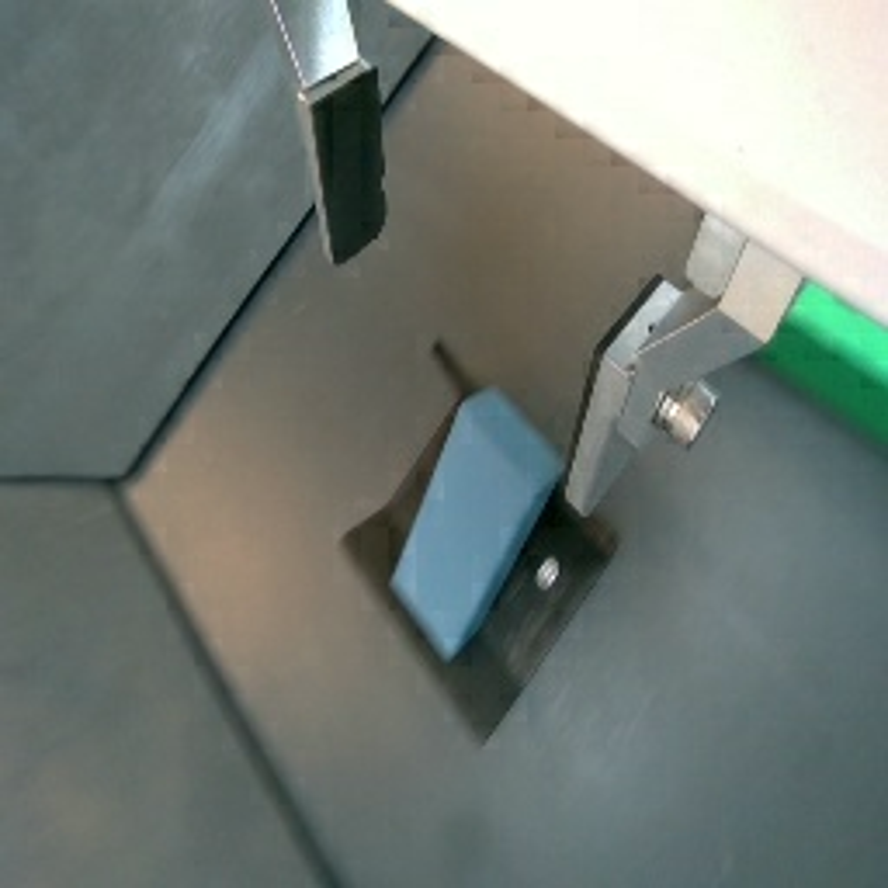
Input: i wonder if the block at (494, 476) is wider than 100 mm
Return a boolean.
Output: false
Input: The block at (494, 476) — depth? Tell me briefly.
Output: The depth of the block at (494, 476) is 256 mm.
